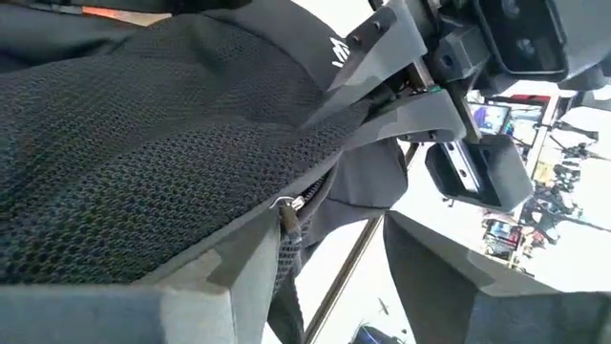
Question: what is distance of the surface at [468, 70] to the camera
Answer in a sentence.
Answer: Its depth is about 14.5 centimeters.

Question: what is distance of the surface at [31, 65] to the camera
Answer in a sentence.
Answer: Its depth is about 16.6 centimeters.

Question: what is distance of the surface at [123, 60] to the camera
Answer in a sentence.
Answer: Its depth is about 15.8 centimeters.

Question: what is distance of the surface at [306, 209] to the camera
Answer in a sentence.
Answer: Its depth is about 13.4 centimeters.

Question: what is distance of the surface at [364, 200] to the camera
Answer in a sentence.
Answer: Its depth is about 21.5 centimeters.

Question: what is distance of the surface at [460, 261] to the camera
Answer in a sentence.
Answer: Its depth is about 6.8 centimeters.

